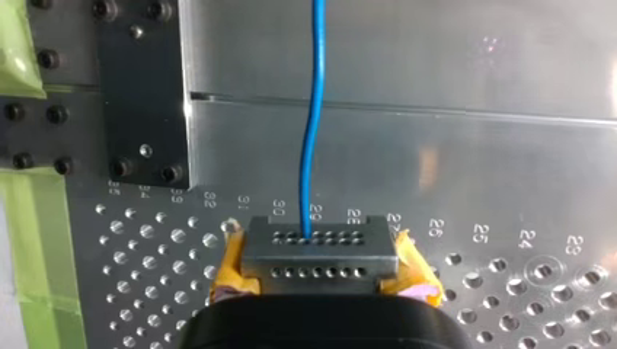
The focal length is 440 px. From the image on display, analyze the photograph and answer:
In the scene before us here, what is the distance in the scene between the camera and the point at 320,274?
0.109m

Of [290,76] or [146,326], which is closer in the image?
[290,76]

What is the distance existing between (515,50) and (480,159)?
4.8cm

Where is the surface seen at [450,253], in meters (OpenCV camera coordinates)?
(0.068, 0.033, 0.214)

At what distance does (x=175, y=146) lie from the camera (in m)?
0.231

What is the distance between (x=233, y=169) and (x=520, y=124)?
0.139 m

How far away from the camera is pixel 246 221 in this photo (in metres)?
0.239

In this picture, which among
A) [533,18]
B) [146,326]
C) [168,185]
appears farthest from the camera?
[146,326]

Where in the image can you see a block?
(316, 252)

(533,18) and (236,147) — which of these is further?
(236,147)

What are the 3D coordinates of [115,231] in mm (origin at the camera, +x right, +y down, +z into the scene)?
(-117, 27, 263)

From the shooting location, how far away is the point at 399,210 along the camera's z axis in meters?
0.214

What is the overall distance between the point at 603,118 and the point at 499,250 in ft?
0.234

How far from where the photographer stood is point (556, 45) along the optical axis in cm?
17.8

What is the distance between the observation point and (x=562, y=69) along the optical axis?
179 mm

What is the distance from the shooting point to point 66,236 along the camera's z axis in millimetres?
274

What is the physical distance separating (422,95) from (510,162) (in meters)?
0.049

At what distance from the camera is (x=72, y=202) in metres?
0.265
